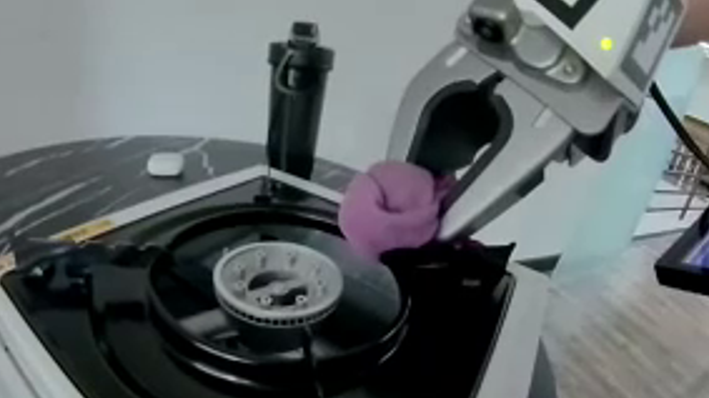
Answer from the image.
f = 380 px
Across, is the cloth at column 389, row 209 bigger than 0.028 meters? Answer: Yes
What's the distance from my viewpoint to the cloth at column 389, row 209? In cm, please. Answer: 19.0 centimeters
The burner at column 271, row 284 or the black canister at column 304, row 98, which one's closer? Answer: The burner
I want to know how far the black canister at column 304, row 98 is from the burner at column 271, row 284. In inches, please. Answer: 13.8 inches
